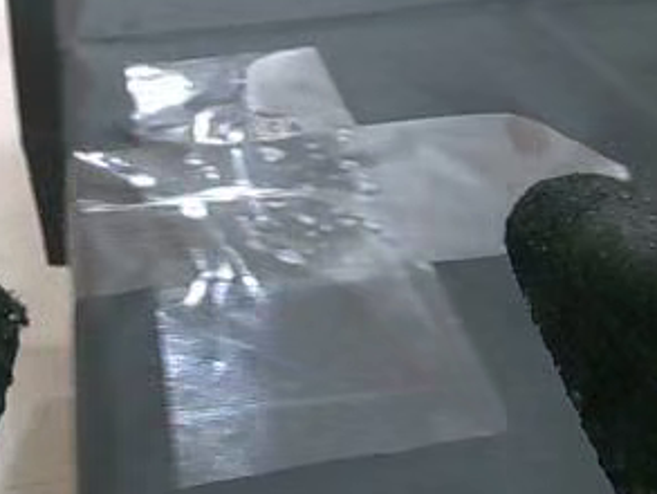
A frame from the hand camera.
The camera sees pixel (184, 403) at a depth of 0.16 m.
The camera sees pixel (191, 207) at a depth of 0.21 m.
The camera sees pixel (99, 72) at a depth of 0.27 m.
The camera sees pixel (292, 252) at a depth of 0.20 m.
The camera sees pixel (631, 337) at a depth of 0.08 m.
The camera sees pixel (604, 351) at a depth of 0.09 m.
